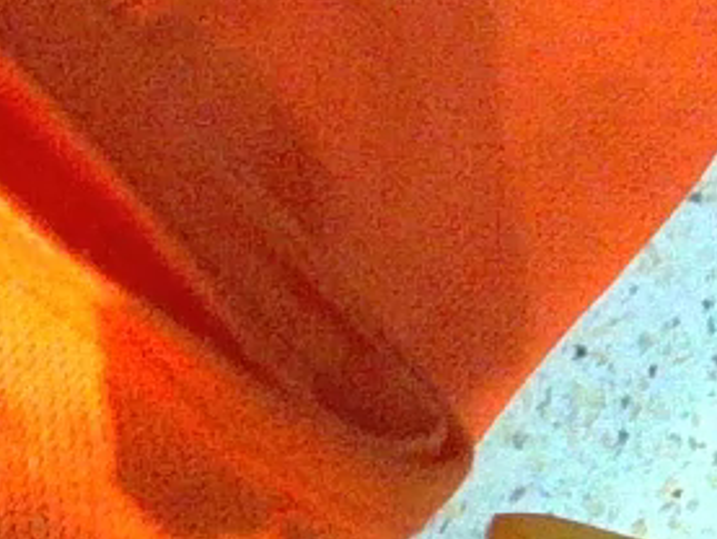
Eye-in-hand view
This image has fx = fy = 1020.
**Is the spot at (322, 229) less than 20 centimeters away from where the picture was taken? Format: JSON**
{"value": true}

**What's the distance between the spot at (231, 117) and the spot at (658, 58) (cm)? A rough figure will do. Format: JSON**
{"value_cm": 7}

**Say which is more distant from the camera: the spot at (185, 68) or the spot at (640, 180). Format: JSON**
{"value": "spot at (640, 180)"}

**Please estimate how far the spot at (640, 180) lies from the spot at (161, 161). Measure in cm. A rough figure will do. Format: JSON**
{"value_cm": 8}

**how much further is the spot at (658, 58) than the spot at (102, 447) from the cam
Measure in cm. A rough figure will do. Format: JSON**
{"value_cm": 5}

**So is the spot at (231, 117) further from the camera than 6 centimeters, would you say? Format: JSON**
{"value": true}

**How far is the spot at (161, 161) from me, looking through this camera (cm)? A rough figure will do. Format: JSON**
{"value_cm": 11}

